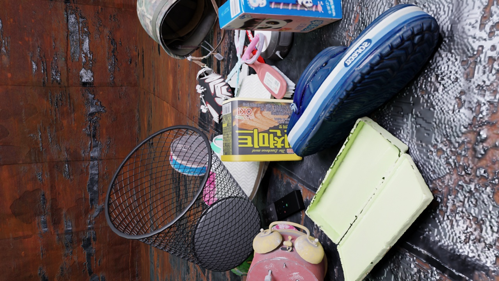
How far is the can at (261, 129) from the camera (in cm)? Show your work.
Edges: (221, 158), (302, 158)
Physical size parallel to the image plane ≈ 13.7 cm
Size in the image = 302 - 221 = 81 px
Focal length ≈ 360 px
Distance from the camera = focal length * physical size / size in the image = 360 * 13.7 / 81 = 60.9 cm
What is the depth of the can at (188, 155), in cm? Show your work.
Edges: (188, 135), (188, 175)
Physical size parallel to the image plane ≈ 11.2 cm
Size in the image = 175 - 135 = 40 px
Distance from the camera = focal length * physical size / size in the image = 360 * 11.2 / 40 = 100.8 cm
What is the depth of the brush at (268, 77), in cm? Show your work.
Edges: (255, 61), (290, 97)
Physical size parallel to the image plane ≈ 9.4 cm
Size in the image = sqrt((290 - 255)^2 + (97 - 61)^2) = 50 px
Distance from the camera = focal length * physical size / size in the image = 360 * 9.4 / 50 = 67.7 cm
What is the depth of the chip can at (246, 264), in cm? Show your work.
Edges: (234, 273), (289, 224)
Physical size parallel to the image plane ≈ 14.3 cm
Size in the image = sqrt((289 - 234)^2 + (273 - 224)^2) = 74 px
Distance from the camera = focal length * physical size / size in the image = 360 * 14.3 / 74 = 69.6 cm
